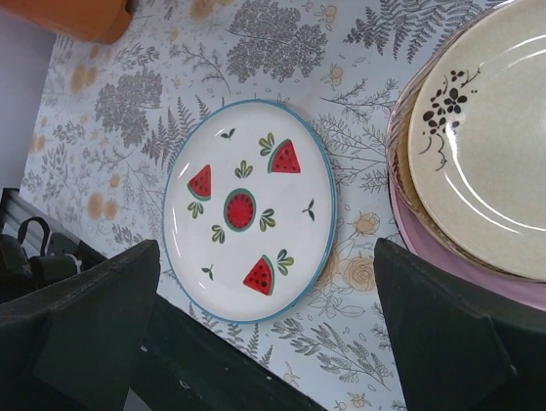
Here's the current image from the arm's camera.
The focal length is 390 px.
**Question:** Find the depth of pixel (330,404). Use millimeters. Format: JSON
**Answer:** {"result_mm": 308}

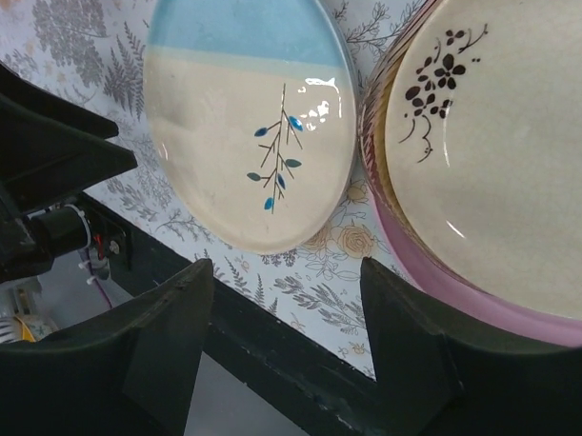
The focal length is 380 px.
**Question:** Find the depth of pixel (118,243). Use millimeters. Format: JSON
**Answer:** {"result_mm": 490}

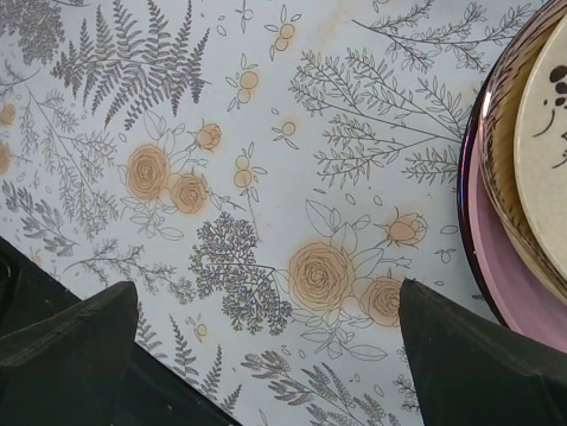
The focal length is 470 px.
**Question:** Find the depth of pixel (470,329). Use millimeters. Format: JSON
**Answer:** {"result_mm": 101}

